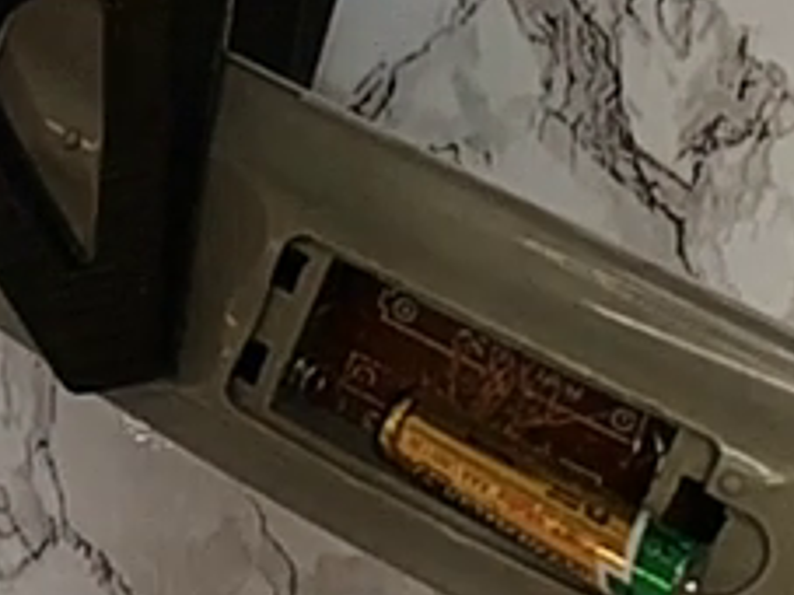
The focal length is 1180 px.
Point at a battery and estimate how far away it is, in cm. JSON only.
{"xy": [603, 540], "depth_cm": 12.6}
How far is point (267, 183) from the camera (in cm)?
13.8
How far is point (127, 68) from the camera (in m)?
0.13
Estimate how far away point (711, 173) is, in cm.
22.8
